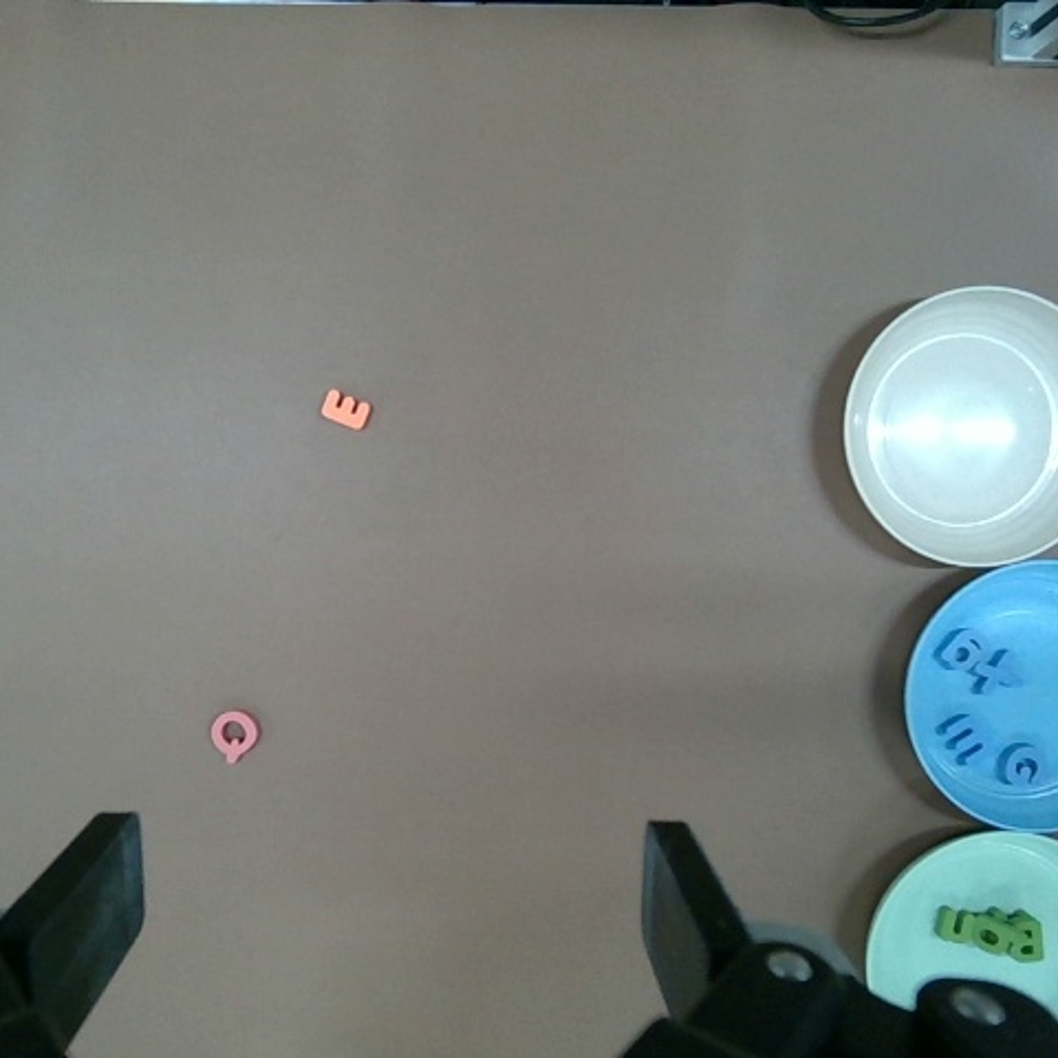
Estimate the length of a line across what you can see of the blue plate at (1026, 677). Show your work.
Actual size ≈ 19.6 cm
Edge pixels: (1026, 563), (1026, 829)
Size in pixels = 829 − 563 = 266 px
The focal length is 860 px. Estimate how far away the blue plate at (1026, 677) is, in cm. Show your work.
Depth = focal length × actual size ÷ size in pixels = 860 × 19.6 ÷ 266 = 63.4 cm
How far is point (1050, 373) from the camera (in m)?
0.616
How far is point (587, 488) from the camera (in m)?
0.627
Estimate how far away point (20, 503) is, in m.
0.625
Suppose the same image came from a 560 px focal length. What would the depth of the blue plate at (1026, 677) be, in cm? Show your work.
Depth = focal length × actual size ÷ size in pixels = 560 × 19.6 ÷ 266 = 41.3 cm
